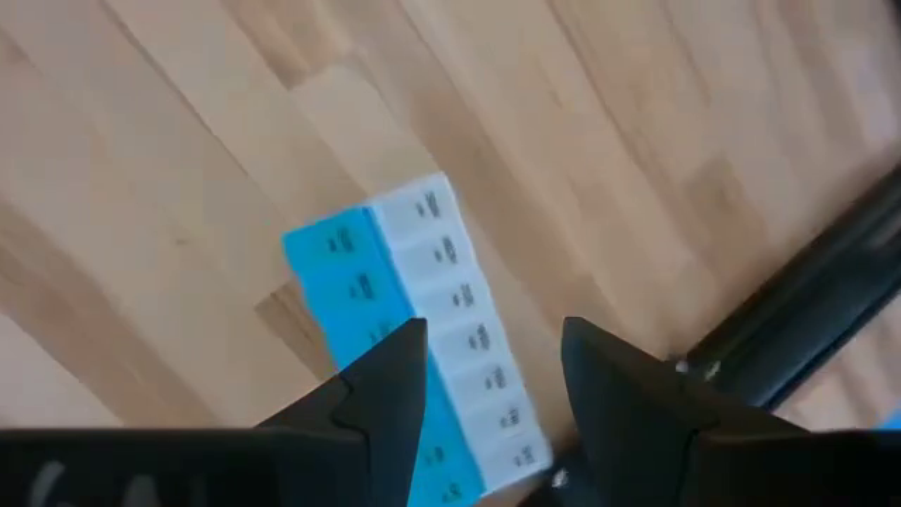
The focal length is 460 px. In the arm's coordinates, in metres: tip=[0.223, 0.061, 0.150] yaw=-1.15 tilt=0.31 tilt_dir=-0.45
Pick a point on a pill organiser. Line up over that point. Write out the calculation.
Pill organiser: pixel (383, 261)
Going straight down, the gripper lands at: (410, 248)
Error right in the image ~ -0.014 m
Error up in the image ~ -0.006 m
Image right, in the arm's axes = (cos(yaw), sin(yaw)) = (cos(-1.15), sin(-1.15)) = (0.408, -0.913)
Image up, in the arm's axes = (-sin(yaw), cos(yaw)) = (0.913, 0.408)
Move = error right * image right + error up * image up = -0.014 * (0.408, -0.913) + (-0.006) * (0.913, 0.408) = (-0.011, 0.010) m
New position = tip + move = (0.223, 0.061) + (-0.011, 0.010) = (0.212, 0.071) m
Length of the move = sqrt((-0.011)**2 + 0.010**2) = 0.015 m
Lined up before the move (within 0.02 m)? 0.015 < 0.02, so yes
